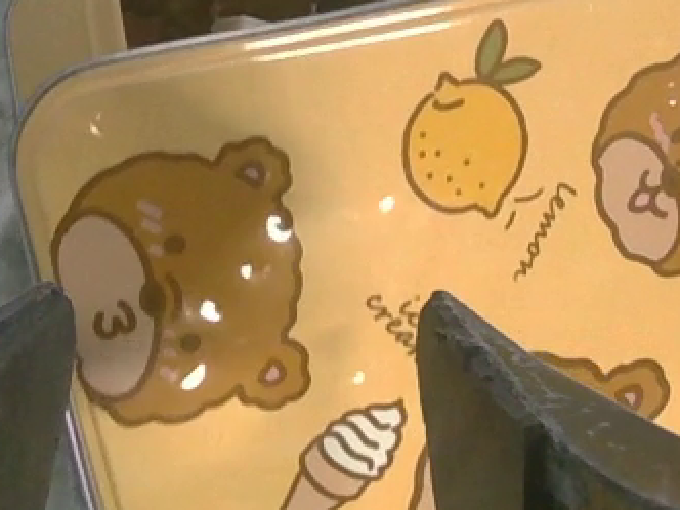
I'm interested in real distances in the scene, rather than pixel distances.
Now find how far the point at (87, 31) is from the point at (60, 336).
Approximately 0.116 m.

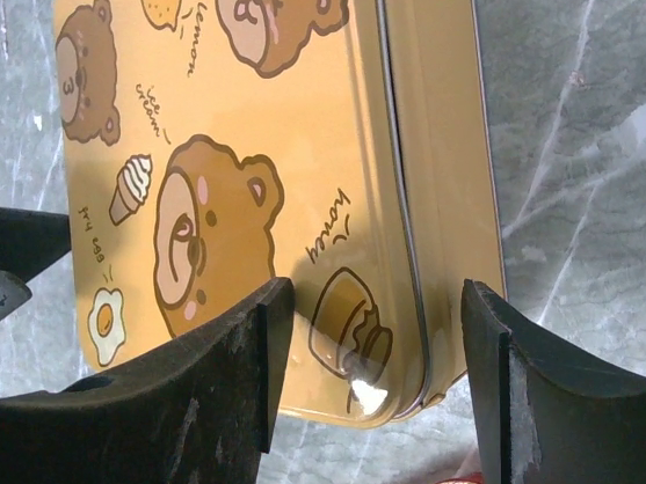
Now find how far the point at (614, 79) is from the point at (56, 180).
Approximately 0.384 m.

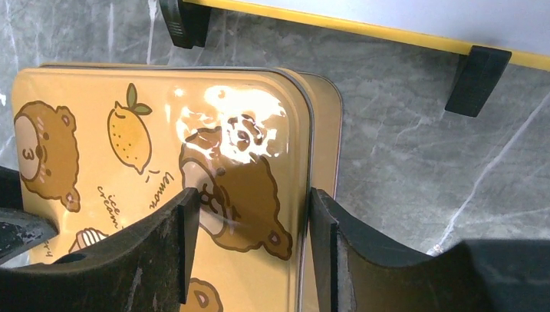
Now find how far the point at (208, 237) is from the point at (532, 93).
Approximately 0.157 m.

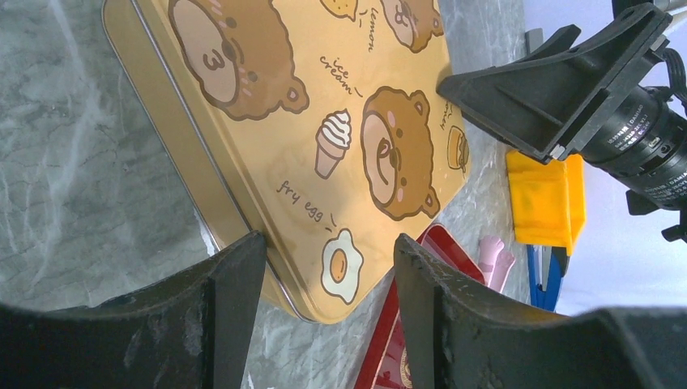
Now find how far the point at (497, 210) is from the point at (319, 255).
Approximately 0.405 m.

